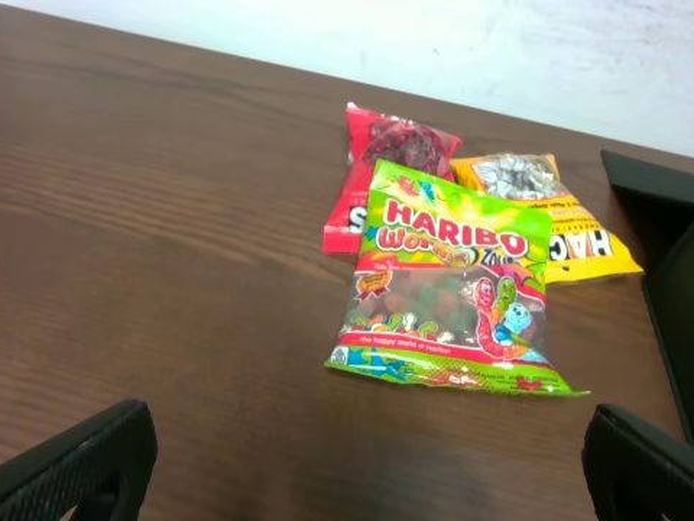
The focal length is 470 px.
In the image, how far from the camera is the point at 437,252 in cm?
32.1

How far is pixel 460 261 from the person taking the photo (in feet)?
1.044

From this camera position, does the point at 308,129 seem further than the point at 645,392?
Yes

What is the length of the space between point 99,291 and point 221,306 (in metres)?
0.075

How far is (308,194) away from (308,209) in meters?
0.021

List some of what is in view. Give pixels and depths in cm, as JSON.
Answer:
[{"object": "Haribo packet", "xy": [457, 291], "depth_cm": 29.9}]

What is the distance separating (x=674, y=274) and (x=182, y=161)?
1.314 ft

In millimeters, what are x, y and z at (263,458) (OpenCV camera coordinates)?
(-41, 97, 232)

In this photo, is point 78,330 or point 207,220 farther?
point 207,220

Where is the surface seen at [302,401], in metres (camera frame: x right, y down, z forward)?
(-0.024, 0.077, 0.257)

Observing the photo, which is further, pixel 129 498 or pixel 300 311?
pixel 300 311

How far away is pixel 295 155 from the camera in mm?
440

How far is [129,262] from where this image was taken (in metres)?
0.315

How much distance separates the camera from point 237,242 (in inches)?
13.51

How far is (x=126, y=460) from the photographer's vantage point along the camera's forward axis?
0.088m

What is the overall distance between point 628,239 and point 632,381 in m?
0.169

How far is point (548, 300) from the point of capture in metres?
0.343

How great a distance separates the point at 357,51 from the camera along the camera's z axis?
58.4cm
